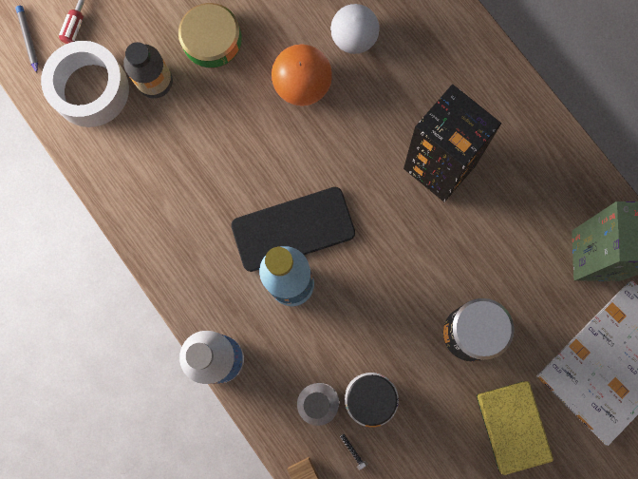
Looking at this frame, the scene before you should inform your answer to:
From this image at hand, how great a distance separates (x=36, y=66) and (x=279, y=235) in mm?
424

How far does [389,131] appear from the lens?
3.836 feet

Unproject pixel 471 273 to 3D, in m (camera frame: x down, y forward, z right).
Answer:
(0.045, 1.134, 0.205)

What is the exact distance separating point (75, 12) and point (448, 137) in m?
0.58

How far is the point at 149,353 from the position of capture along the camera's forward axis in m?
1.91

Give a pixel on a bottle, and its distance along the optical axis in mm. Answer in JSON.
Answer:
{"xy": [318, 404], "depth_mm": 964}

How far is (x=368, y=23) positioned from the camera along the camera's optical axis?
1.13 m

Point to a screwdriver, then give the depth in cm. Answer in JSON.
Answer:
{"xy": [72, 24], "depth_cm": 118.7}

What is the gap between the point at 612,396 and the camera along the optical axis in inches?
42.97

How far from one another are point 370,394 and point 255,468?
96.2 cm

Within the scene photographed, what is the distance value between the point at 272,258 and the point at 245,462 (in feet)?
3.51

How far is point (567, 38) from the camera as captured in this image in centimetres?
118.3

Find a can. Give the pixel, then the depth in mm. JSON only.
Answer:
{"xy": [478, 330], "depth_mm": 1012}

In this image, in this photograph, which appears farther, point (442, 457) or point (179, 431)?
point (179, 431)

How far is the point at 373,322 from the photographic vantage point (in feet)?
3.70

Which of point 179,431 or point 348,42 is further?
point 179,431

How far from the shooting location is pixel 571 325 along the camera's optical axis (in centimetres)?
111.8

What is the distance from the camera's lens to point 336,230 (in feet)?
3.74

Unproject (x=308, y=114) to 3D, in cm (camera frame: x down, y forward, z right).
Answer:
(-17.5, 117.7, -1.5)

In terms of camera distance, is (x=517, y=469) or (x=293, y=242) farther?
(x=293, y=242)
